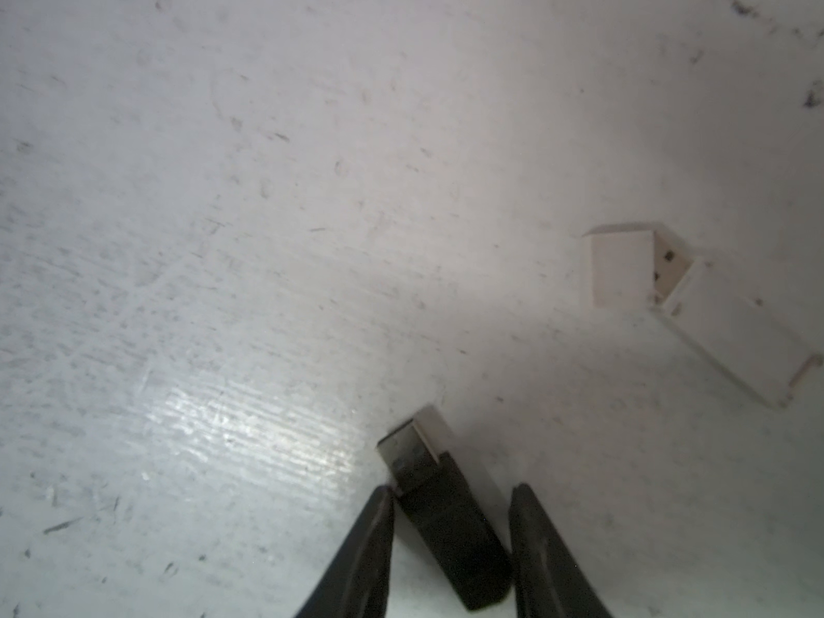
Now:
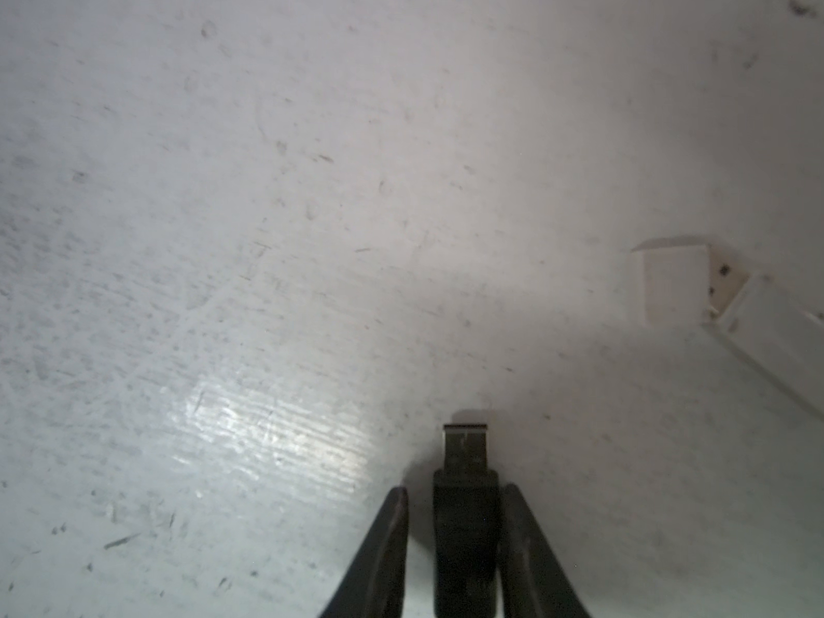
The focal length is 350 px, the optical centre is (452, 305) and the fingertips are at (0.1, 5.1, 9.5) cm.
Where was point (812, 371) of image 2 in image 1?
[749, 354]
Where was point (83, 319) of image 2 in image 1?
[25, 295]
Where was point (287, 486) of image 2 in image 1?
[237, 468]
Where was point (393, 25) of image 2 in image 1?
[351, 12]
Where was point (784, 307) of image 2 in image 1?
[725, 293]
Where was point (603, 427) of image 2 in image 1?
[554, 410]
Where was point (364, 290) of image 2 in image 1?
[319, 270]
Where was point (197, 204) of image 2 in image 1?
[149, 179]
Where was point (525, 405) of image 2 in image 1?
[478, 387]
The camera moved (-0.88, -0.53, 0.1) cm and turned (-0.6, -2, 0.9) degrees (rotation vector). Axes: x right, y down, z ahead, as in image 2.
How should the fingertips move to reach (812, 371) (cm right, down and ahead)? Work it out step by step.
Match in image 1: (749, 354)
Lens distortion: small
Corrected for the turn = (749, 354) rotated by (0.6, 2, -0.9) degrees = (771, 347)
Parallax in x = 771 - 812 = -41 px
Pixels from centre = 771 - 452 = 319 px
Depth = (focal length * move right - pixels from centre * move ahead) / parallax = (350 * (-0.88) - 319 * 0.1) / (-41) = (-308 - 31.9) / (-41) = -339.9 / (-41) = 8.3 cm
Right of the camera = (x - centre x) * depth / focal length = (812 - 452) * 8.3 / 350 = 8.5 cm
Down from the camera = (y - centre y) * depth / focal length = (371 - 305) * 8.3 / 350 = 1.6 cm
From the fingertips = (right, down, depth) - fingertips = (8.5, 1.6, 8.3) - (0.1, 5.1, 9.5) = (8.4, -3.5, -1.2) cm
Is that point where the fingertips would close? no
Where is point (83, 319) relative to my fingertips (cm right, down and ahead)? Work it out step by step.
Match in image 1: (25, 295)
Lens distortion: small
Corrected for the turn = (25, 295) rotated by (0.6, 2, -0.9) degrees = (54, 298)
Parallax in x = 54 - 83 = -29 px
Pixels from centre = 54 - 452 = -398 px
Depth = (focal length * move right - pixels from centre * move ahead) / parallax = (350 * (-0.88) - (-398) * 0.1) / (-29) = (-308 - (-39.8)) / (-29) = -268.2 / (-29) = 9.2 cm
Right of the camera = (x - centre x) * depth / focal length = (83 - 452) * 9.2 / 350 = -9.7 cm
Down from the camera = (y - centre y) * depth / focal length = (319 - 305) * 9.2 / 350 = 0.4 cm
From the fingertips = (right, down, depth) - fingertips = (-9.7, 0.4, 9.2) - (0.1, 5.1, 9.5) = (-9.8, -4.7, -0.3) cm
Is that point where the fingertips would close? no
